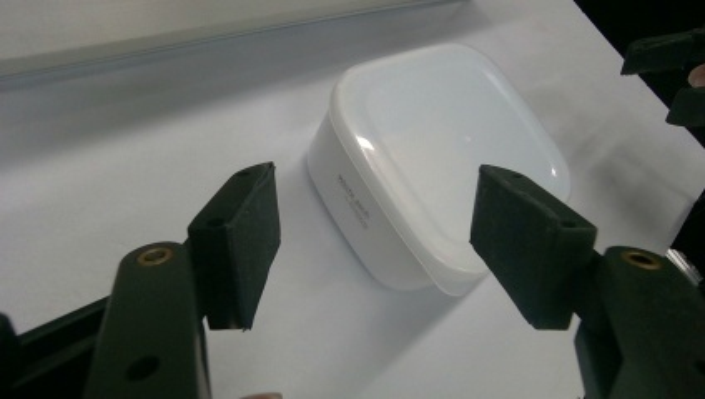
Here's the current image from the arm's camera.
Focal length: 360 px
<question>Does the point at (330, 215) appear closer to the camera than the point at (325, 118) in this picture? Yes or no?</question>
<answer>no</answer>
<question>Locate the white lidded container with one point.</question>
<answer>(441, 163)</answer>
